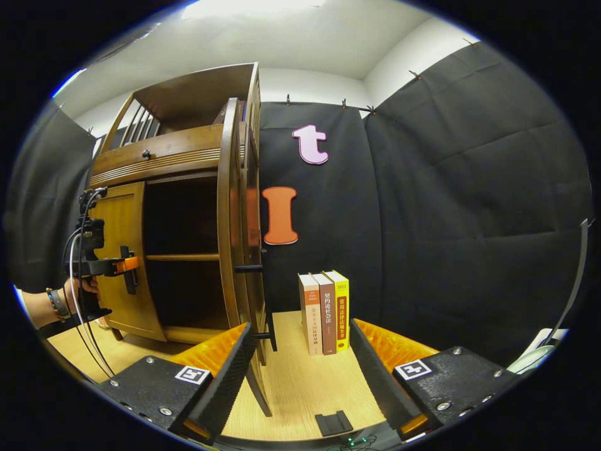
Q: How much more distant than the spot at (185, 223) is the spot at (270, 118)? Use metres.
A: 0.357 m
Q: Depth reading at the spot at (355, 257)? Use metres.
A: 1.112 m
Q: How far back from the lens is the spot at (188, 168)? Use metres.
A: 0.445 m
Q: Measure the straight-line distance from the spot at (355, 257) to the spot at (270, 118). Use metres.
A: 1.136 m
